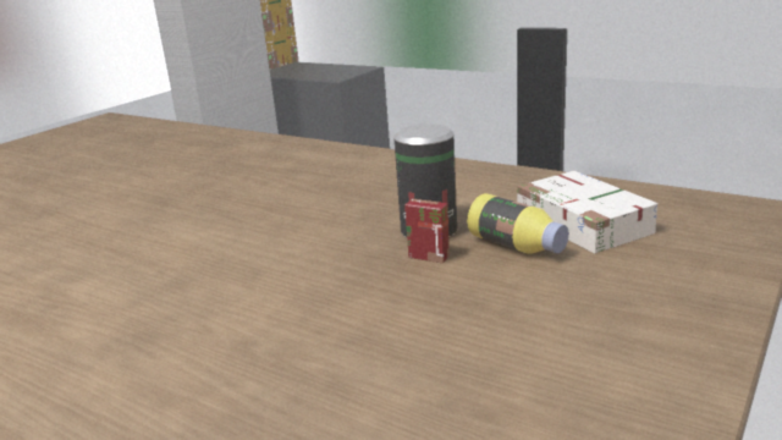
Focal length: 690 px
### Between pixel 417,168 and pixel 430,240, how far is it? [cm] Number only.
8

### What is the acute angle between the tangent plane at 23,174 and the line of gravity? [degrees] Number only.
90

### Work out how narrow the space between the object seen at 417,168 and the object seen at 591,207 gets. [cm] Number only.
8

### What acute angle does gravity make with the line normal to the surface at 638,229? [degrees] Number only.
90

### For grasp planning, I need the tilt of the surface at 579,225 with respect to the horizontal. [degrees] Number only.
90

